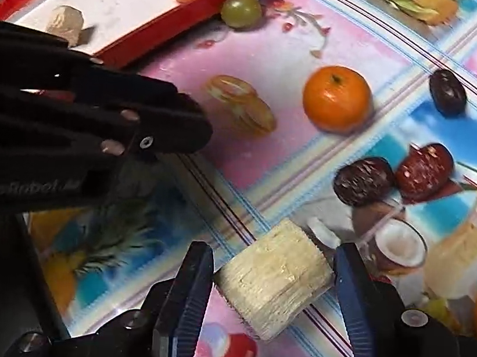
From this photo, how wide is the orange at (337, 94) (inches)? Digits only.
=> 1.3
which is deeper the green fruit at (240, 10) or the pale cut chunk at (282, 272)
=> green fruit
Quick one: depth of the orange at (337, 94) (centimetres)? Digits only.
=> 16.1
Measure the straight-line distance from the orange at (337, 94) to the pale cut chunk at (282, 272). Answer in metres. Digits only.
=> 0.088
